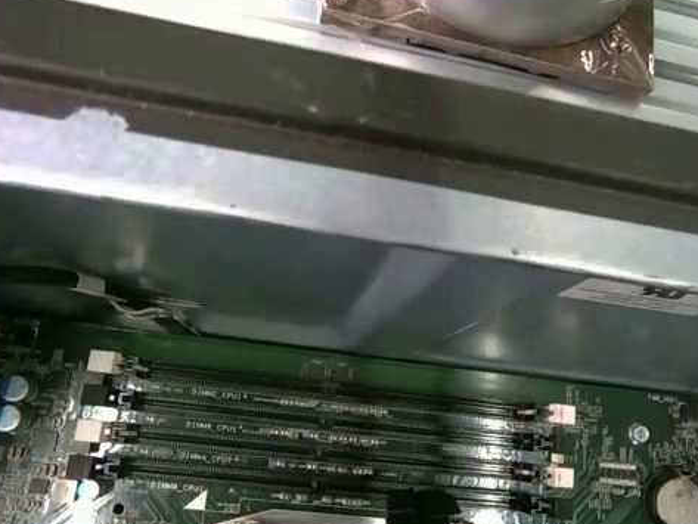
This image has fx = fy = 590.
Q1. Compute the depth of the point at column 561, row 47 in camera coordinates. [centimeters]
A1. Looks like 26.9 centimetres.

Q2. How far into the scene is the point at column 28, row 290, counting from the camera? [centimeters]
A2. Close to 16.6 centimetres.

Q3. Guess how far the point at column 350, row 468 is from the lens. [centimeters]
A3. It's 19.2 centimetres away.

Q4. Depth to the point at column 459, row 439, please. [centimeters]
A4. The depth is 19.9 centimetres.

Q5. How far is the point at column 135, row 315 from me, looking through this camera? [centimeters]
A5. Approximately 17.8 centimetres.

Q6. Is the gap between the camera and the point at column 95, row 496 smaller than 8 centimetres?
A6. No.

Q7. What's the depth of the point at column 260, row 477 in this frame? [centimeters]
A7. 18.8 centimetres from the camera.

